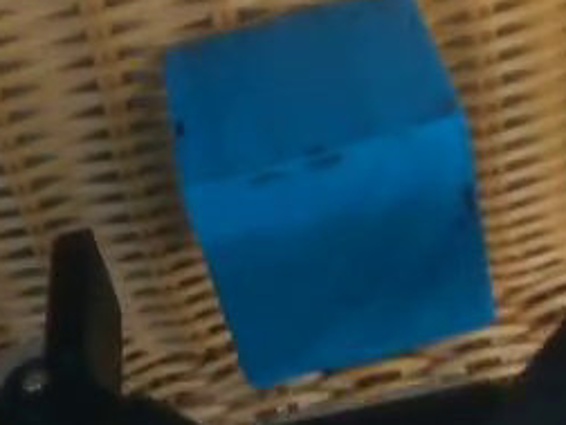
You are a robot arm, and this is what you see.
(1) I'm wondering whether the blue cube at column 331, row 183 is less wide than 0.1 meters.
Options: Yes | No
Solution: Yes
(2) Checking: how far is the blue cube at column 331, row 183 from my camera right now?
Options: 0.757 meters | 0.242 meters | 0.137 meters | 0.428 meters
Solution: 0.242 meters
